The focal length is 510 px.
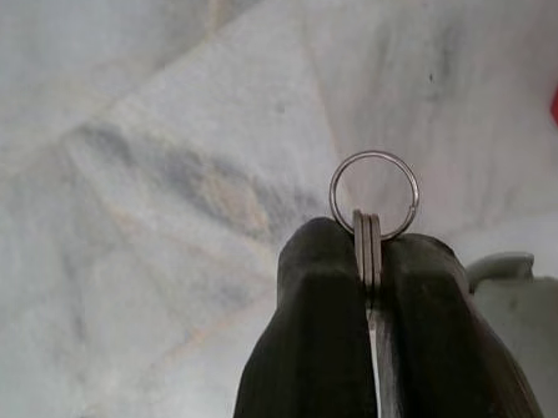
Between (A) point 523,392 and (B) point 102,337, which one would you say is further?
(B) point 102,337

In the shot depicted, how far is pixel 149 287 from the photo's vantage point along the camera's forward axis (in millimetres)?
695

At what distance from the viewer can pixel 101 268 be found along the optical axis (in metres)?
0.708

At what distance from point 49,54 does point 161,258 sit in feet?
1.046

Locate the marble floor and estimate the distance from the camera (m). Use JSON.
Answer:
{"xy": [112, 111], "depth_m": 0.709}

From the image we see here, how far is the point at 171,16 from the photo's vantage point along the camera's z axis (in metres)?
0.698

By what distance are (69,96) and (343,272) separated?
0.726 m

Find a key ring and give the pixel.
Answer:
(375, 195)

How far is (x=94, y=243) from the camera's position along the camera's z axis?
710mm

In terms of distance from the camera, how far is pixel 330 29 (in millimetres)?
661

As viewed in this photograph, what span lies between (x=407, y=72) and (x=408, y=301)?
2.043 ft

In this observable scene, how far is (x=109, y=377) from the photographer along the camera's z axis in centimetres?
70.6

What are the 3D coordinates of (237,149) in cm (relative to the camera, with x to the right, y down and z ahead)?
(-5.3, -7.7, 67.6)

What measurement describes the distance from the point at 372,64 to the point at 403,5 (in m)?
0.085

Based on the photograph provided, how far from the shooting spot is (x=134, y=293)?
0.699m

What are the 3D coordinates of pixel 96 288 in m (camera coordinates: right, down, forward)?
(-0.244, 0.109, 0.709)

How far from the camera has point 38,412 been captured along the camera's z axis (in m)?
0.723

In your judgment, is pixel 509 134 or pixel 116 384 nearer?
pixel 509 134

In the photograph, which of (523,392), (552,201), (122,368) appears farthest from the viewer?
(122,368)
